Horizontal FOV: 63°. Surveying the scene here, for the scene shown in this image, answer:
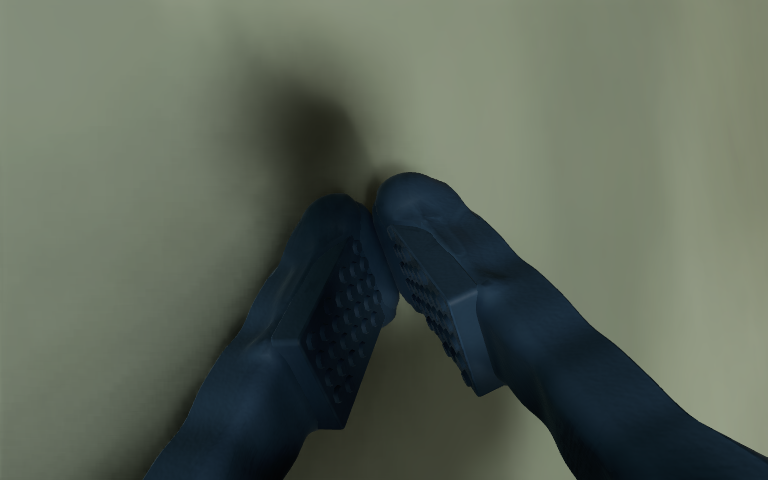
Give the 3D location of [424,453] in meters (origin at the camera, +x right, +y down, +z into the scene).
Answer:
(0.010, 0.052, 0.155)

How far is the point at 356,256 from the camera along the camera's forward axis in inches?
4.74

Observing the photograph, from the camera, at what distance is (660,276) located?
0.277m

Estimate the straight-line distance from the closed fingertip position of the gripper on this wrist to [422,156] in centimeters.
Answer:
3.9

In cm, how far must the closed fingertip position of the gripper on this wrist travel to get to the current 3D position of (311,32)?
5.0

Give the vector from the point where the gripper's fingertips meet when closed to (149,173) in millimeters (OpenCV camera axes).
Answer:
(-42, -11, -25)

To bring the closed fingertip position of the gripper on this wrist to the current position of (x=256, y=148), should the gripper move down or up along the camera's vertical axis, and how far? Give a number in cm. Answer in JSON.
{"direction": "up", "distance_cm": 1.8}

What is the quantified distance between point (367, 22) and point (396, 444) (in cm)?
10.2

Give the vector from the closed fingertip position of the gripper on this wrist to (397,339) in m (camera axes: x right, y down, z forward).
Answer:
(0.003, 0.024, 0.017)

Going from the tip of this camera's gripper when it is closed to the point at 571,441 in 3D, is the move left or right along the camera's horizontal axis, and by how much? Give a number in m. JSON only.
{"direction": "right", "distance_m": 0.023}

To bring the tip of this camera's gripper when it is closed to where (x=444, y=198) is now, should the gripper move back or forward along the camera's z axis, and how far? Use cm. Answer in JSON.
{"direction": "back", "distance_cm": 1.8}

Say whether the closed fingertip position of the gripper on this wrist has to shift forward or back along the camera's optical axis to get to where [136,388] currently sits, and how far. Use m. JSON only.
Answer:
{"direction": "back", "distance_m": 0.030}

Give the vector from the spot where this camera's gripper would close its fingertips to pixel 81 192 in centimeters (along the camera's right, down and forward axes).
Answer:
(-4.9, -0.7, -3.3)

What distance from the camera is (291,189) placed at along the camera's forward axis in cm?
13.4

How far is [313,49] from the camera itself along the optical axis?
0.142 metres

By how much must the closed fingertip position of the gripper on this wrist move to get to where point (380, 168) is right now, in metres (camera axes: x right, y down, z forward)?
(-0.001, -0.017, 0.019)

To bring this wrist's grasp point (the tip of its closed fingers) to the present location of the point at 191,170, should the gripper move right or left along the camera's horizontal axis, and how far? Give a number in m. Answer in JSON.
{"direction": "left", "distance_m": 0.036}

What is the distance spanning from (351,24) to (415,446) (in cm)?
10.3

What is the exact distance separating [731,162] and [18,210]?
0.386 meters

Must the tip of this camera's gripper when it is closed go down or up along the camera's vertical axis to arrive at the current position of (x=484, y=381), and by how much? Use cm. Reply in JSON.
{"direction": "down", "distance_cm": 2.4}
